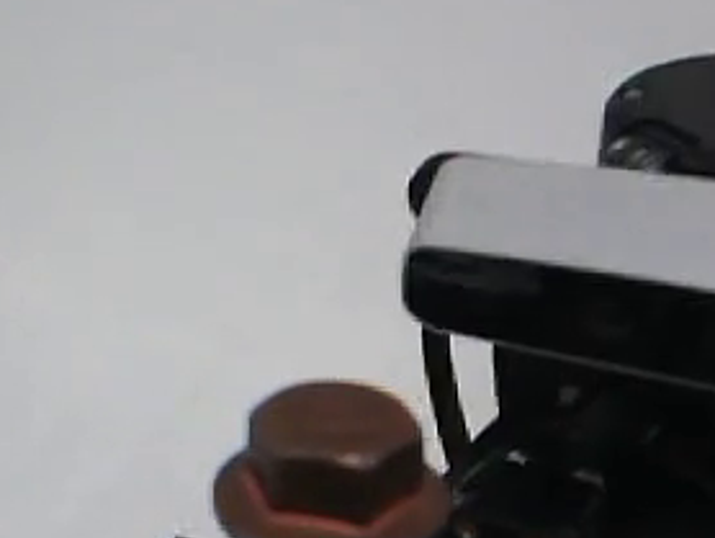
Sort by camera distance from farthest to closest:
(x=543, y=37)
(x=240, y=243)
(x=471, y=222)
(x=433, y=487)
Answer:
(x=240, y=243) > (x=543, y=37) > (x=471, y=222) > (x=433, y=487)

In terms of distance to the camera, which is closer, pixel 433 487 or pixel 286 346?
pixel 433 487

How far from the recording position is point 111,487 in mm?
640

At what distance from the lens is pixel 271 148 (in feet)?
2.480

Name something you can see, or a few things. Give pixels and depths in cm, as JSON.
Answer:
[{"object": "upright coppery hex-head bolt", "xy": [330, 482], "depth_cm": 9.8}]

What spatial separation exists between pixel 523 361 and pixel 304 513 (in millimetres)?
143

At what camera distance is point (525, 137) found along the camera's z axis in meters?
0.705

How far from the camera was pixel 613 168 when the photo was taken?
202mm

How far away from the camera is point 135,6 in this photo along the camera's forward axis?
29.37 inches

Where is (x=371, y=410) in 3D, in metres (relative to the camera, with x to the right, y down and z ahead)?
(0.001, 0.012, 0.105)

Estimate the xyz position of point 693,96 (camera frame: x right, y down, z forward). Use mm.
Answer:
(57, -29, 221)

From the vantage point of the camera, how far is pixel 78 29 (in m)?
0.762

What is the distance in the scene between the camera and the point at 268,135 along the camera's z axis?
29.68 inches

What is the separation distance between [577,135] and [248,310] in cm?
23.5

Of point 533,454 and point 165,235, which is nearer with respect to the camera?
point 533,454

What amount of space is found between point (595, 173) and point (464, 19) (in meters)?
0.510

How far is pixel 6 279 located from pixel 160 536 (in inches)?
11.79

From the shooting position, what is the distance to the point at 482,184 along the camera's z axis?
0.205 meters
